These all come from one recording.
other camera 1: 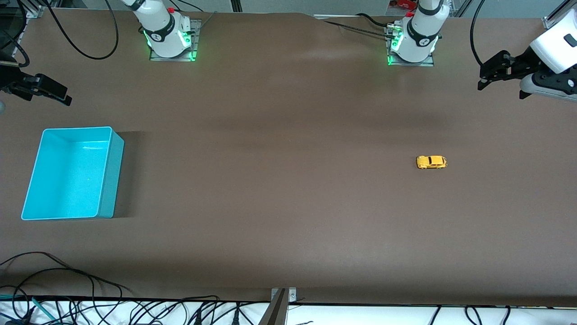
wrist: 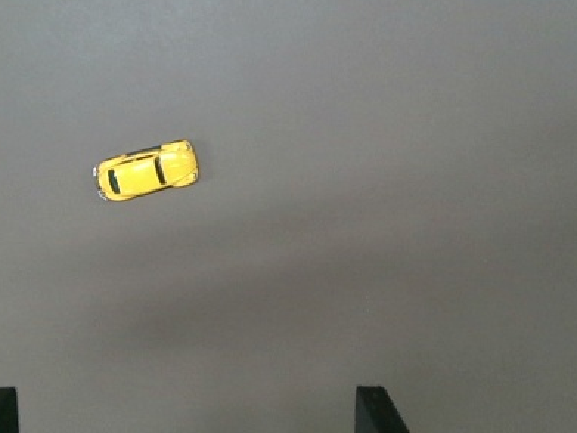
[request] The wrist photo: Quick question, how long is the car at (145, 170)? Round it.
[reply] 0.11 metres
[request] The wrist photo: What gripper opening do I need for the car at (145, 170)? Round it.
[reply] 0.05 metres
